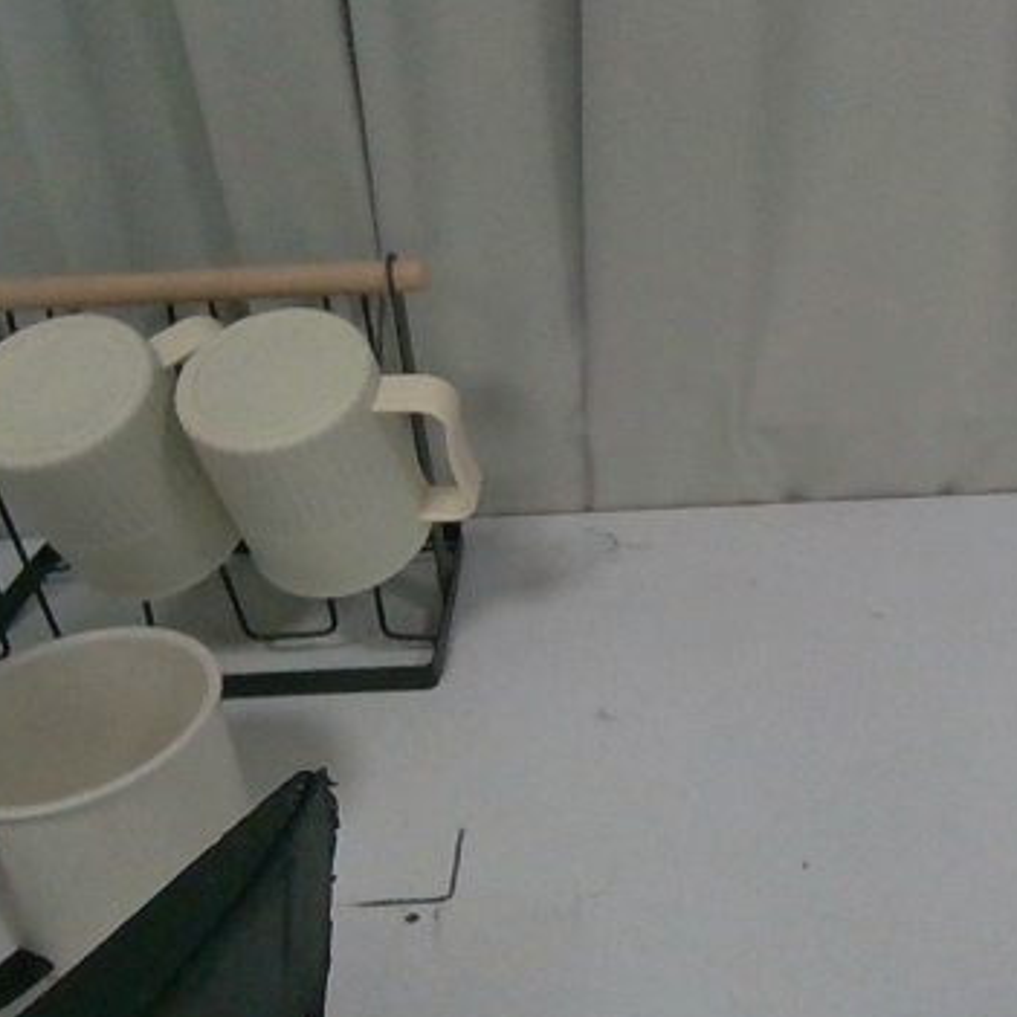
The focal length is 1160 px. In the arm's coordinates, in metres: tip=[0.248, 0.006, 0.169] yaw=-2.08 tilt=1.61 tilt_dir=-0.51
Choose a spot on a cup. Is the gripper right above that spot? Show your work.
Cup: at (53, 763)
Going straight down, the gripper lands: below the image
Gap right in the image ≈ -0.236 m
Gap up in the image ≈ 0.246 m
Image right, in the arm's axes = (cos(yaw), sin(yaw)) = (cos(-2.08), sin(-2.08)) = (-0.487, -0.873)
Image up, in the arm's axes = (-sin(yaw), cos(yaw)) = (0.873, -0.487)
Move = gap right × image right + gap up × image up = -0.236 × (-0.487, -0.873) + 0.246 × (0.873, -0.487) = (0.330, 0.086) m
New position = tip + move = (0.248, 0.006) + (0.330, 0.086) = (0.578, 0.092) m
Distance to move = √(0.330² + 0.086²) = 0.341 m
Lined up (within 0.02 m)? 0.341 ≥ 0.02, so no
